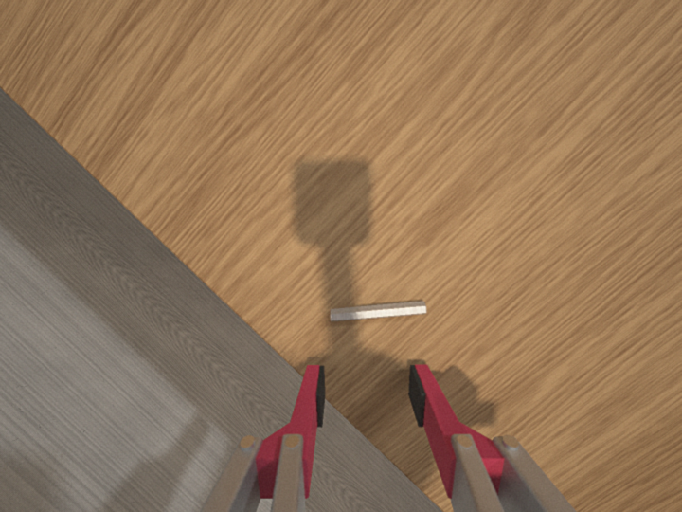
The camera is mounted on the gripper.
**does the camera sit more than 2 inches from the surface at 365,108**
yes

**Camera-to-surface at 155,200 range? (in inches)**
The depth is 5 inches.

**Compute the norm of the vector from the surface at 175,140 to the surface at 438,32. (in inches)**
Somewhere around 5 inches.

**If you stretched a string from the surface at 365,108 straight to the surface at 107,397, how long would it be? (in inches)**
About 11 inches.

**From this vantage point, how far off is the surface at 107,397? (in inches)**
Around 8 inches.

